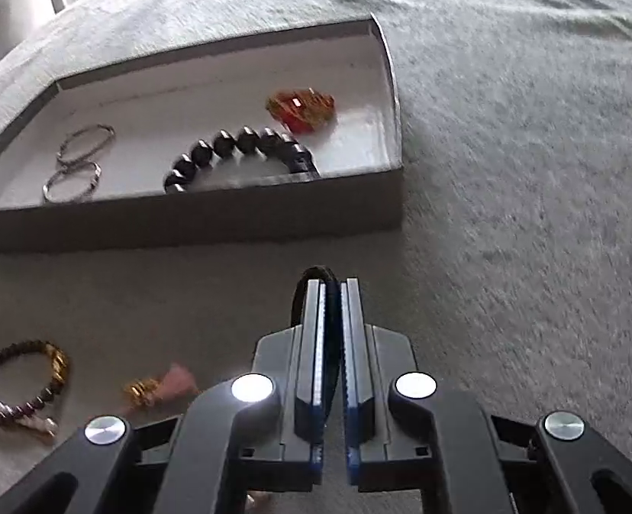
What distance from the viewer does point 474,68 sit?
295mm

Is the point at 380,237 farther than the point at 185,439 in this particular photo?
Yes

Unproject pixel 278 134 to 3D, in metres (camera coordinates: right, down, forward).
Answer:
(-0.024, -0.077, 0.288)

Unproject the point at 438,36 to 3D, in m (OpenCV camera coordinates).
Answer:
(0.100, -0.176, 0.340)

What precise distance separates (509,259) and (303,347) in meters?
0.125

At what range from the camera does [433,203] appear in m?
0.218

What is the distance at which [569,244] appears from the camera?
0.604 feet

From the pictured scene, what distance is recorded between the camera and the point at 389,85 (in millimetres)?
251

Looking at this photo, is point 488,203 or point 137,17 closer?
point 488,203

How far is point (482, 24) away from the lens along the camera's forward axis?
1.121 feet

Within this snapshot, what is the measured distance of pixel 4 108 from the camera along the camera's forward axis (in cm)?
43.6

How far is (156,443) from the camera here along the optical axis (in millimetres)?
78

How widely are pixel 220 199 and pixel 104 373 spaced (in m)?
0.093

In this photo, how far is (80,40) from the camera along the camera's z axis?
0.546m

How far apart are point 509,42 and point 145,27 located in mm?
439

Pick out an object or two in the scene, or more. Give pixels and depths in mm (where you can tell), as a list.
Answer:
- black bead bracelet (247, 146)
- grey tray (182, 228): 220 mm
- maroon-and-pearl bracelet (10, 389)
- black cord bracelet (309, 276)

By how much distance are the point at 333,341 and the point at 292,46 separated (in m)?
0.289

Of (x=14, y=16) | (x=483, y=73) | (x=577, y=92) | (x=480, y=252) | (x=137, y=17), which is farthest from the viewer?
(x=14, y=16)
